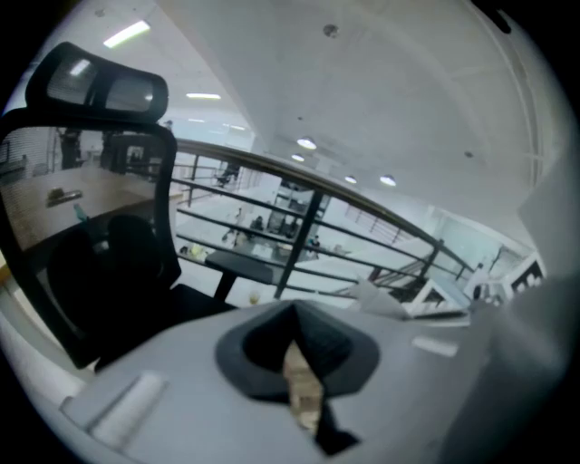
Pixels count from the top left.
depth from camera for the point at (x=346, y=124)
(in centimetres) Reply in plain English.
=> Estimated at 290 cm.
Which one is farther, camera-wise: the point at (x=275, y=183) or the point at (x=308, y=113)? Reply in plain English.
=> Probably the point at (x=275, y=183).
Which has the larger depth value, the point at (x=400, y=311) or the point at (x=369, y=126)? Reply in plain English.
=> The point at (x=369, y=126) lies farther out.
